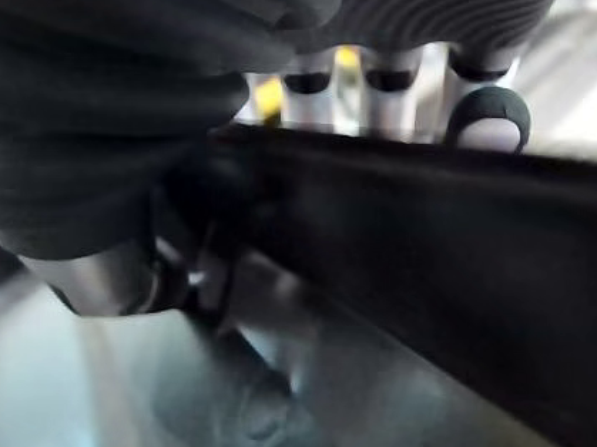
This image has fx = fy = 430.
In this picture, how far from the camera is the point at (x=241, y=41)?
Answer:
roughly 6.3 centimeters
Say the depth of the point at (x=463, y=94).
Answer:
roughly 12.8 centimeters
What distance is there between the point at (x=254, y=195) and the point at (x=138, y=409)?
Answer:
roughly 6.8 centimeters
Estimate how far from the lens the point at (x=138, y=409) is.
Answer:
roughly 11.4 centimeters
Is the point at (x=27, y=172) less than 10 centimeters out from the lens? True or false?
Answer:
true
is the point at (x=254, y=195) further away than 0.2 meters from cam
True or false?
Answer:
false
